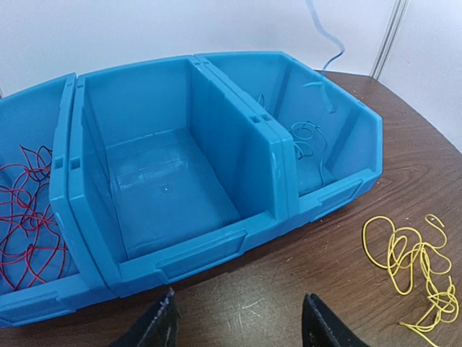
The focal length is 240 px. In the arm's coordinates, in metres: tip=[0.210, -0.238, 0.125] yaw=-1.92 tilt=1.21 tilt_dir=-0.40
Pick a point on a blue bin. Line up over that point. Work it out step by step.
Blue bin: pixel (177, 182)
Spot straight below the gripper: (219, 340)
Offset right in the picture ~ -0.060 m
Offset up in the picture ~ 0.170 m
Picture right, in the arm's axes = (cos(yaw), sin(yaw)) = (cos(-1.92), sin(-1.92)) = (-0.342, -0.940)
Picture up, in the arm's axes = (-sin(yaw), cos(yaw)) = (0.940, -0.342)
Move = offset right * picture right + offset up * picture up = -0.060 * (-0.342, -0.940) + 0.170 * (0.940, -0.342) = (0.180, -0.002) m
Target = tip + move = (0.210, -0.238) + (0.180, -0.002) = (0.390, -0.240) m
Distance to move = sqrt(0.180**2 + (-0.002)**2) = 0.180 m
Lined up before the move (within 0.02 m)? 0.180 >= 0.02, so no
